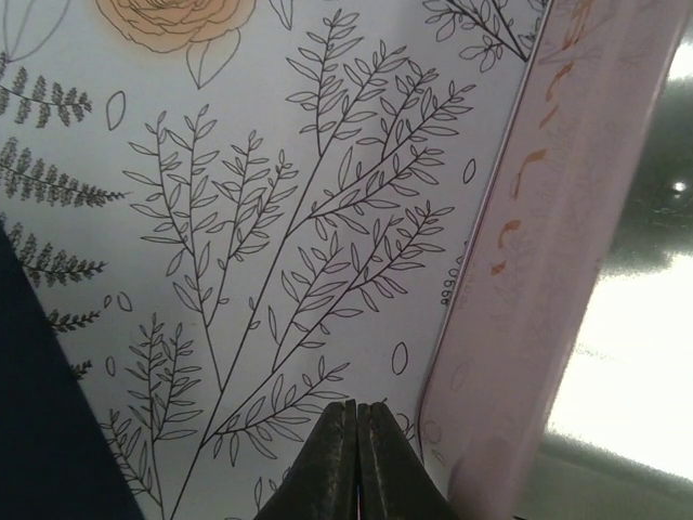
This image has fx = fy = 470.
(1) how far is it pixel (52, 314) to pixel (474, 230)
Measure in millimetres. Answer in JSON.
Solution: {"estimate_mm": 105}
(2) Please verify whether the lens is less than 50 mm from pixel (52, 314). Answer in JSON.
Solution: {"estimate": false}
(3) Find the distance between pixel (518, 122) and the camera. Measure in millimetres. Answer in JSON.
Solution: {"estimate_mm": 101}
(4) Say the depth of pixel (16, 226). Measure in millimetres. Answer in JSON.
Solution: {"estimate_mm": 115}
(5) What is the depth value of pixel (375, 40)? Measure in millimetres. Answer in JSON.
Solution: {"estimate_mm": 107}
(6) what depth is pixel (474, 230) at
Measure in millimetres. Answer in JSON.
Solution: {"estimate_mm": 108}
